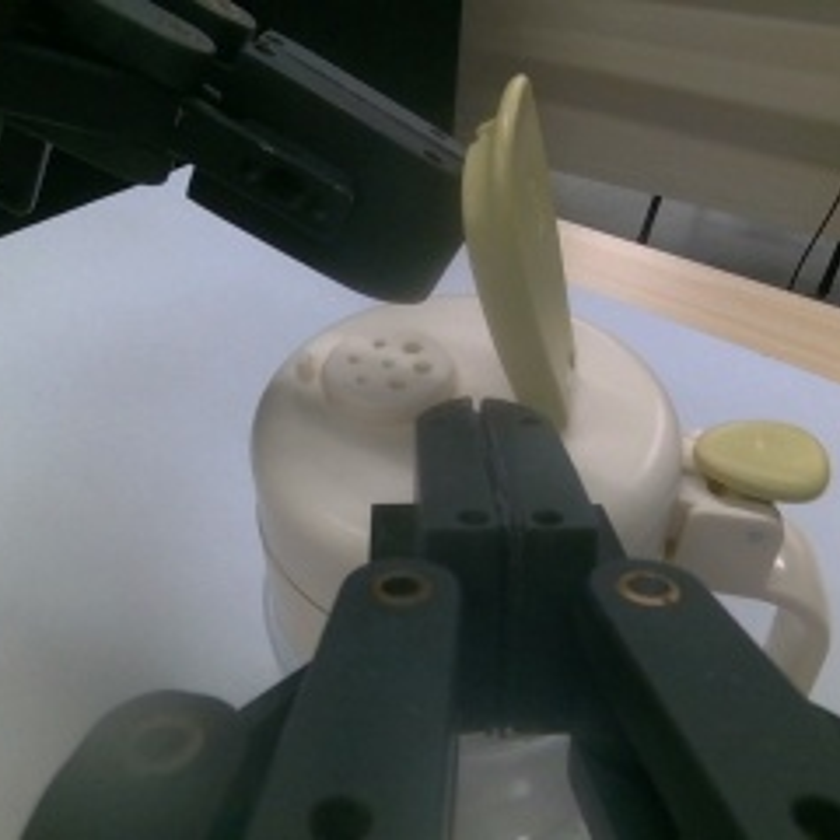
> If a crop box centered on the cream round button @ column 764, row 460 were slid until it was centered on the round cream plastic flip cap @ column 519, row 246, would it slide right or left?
left
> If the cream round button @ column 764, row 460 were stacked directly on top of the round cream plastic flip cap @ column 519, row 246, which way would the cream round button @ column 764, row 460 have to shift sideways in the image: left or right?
left
